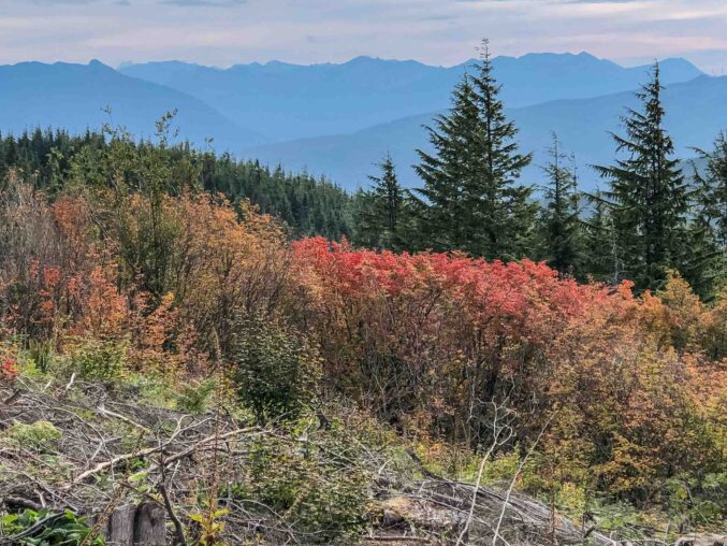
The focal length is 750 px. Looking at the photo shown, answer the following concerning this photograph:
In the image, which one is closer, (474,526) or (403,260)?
(474,526)

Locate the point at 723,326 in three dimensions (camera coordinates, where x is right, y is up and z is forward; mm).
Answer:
(7103, -1046, 14496)

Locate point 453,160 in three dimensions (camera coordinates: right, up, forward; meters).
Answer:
(3.78, 4.70, 30.86)

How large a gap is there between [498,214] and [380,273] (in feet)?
61.5

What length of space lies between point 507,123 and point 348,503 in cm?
2838

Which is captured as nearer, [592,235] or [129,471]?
[129,471]

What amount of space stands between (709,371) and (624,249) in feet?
57.8

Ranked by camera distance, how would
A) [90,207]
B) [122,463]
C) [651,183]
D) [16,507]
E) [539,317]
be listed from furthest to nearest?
[651,183] > [90,207] > [539,317] > [122,463] > [16,507]

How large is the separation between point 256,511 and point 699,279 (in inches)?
997

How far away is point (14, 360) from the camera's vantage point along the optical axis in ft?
18.1

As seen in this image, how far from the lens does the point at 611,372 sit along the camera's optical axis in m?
9.74

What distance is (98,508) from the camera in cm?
345

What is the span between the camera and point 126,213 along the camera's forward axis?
12593mm

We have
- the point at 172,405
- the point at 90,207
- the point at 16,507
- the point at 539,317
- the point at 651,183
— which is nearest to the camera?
the point at 16,507

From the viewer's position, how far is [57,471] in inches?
163

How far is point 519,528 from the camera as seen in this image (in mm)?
5259

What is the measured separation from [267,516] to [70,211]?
32.6 feet

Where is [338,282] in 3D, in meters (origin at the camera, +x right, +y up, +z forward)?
(-0.37, -0.13, 11.61)

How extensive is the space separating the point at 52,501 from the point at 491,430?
737cm

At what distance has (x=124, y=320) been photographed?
10.4 meters

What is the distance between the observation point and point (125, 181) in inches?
543

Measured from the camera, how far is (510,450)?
9.82 metres

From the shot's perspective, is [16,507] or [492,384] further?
[492,384]
